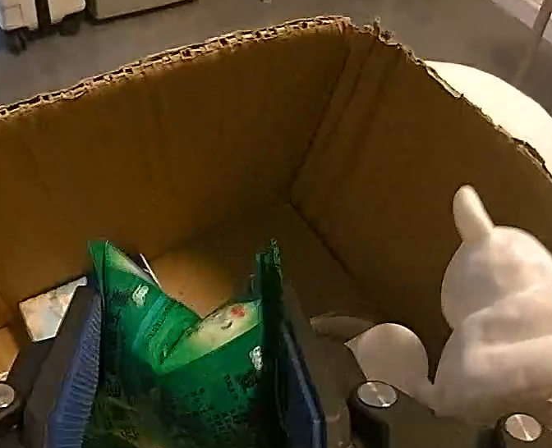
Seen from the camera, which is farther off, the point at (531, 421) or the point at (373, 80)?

The point at (373, 80) is deeper.

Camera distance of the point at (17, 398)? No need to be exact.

Somewhere near 70 millimeters.

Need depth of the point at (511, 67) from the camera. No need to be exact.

1686 millimeters.

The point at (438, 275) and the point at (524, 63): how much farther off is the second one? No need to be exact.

The point at (524, 63) sits 1070 millimeters further back.

